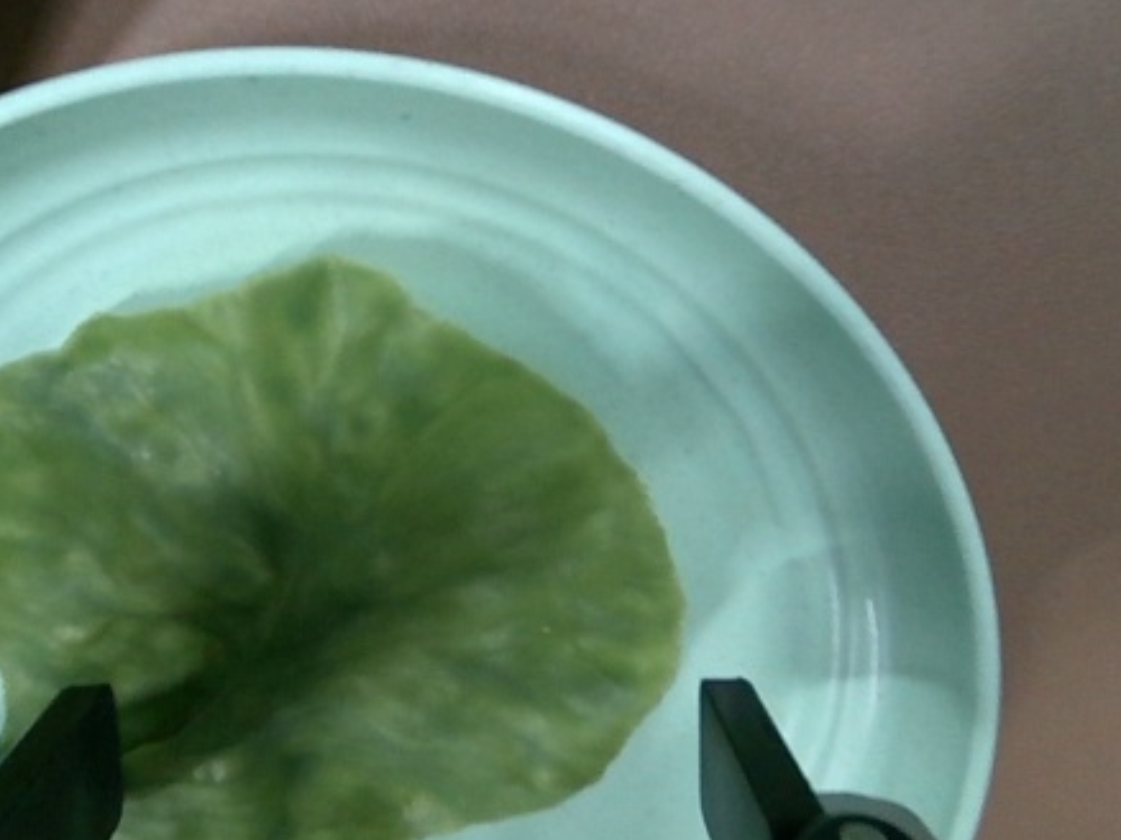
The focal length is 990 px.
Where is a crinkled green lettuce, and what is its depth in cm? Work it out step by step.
Position in the image: (359, 567)
Edges: (2, 681), (613, 452)
Size in the image = sqrt((613 - 2)^2 + (681 - 452)^2) = 653 px
Actual size ≈ 9.8 cm
Distance from the camera = focal length * actual size / size in the image = 990 * 9.8 / 653 = 14.9 cm
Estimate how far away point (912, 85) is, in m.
0.141
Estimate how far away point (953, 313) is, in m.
0.150
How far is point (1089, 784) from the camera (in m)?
0.173
